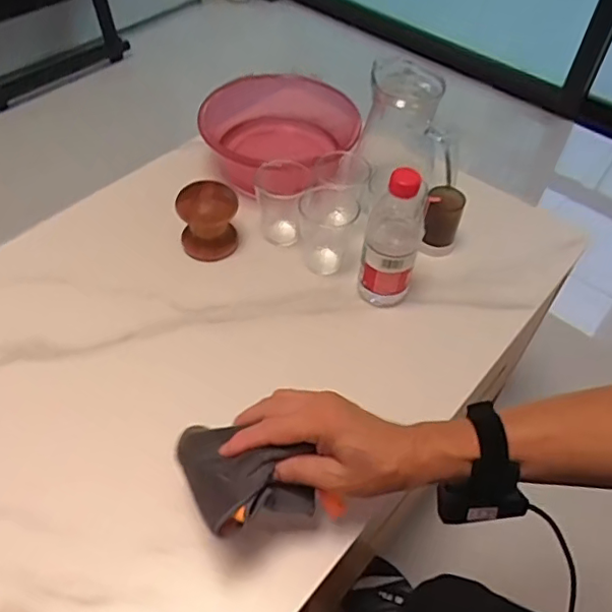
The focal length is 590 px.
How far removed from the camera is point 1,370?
2.088 feet

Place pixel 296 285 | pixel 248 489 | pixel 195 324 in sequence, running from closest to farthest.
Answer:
pixel 248 489 → pixel 195 324 → pixel 296 285

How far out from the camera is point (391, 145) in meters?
0.803

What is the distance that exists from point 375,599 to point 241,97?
81.1cm

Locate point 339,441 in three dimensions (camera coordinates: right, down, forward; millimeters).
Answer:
(26, 105, 458)

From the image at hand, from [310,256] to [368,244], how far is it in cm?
11.9

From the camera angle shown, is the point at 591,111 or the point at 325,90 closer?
the point at 325,90

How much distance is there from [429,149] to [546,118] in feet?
4.984

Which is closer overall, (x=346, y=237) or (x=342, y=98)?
(x=346, y=237)

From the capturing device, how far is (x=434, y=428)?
487 millimetres

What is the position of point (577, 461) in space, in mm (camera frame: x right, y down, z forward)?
(203, 116, 440)

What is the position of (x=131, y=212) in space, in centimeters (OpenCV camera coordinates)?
(-23.5, -12.5, 79.4)

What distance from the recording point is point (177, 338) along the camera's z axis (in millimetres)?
674

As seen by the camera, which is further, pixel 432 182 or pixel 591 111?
pixel 591 111

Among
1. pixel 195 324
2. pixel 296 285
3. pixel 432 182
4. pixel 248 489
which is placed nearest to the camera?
pixel 248 489

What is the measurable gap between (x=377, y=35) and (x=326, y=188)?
157.3 cm

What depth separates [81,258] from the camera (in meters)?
0.755

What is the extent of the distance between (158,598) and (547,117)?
2.051m

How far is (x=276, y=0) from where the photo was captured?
194.0cm

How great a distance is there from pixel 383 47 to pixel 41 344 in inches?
72.07

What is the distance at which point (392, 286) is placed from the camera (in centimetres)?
69.5

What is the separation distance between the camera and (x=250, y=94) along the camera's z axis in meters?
0.957

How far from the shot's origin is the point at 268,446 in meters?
0.467
